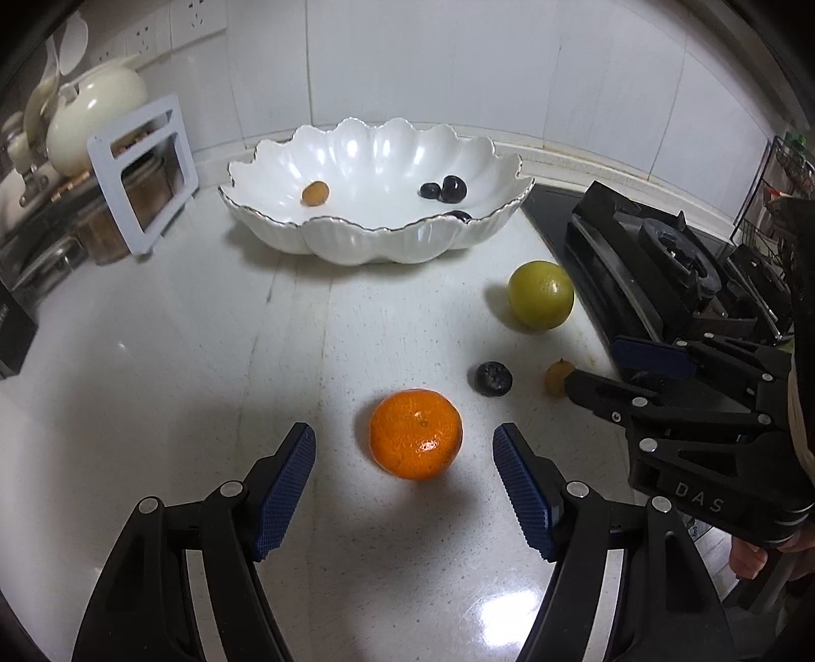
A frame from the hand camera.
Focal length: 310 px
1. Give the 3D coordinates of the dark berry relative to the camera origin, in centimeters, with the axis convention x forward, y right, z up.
17.4, 5.1, -1.9
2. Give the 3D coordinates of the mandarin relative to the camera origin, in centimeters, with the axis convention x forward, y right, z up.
13.2, 0.5, -3.9
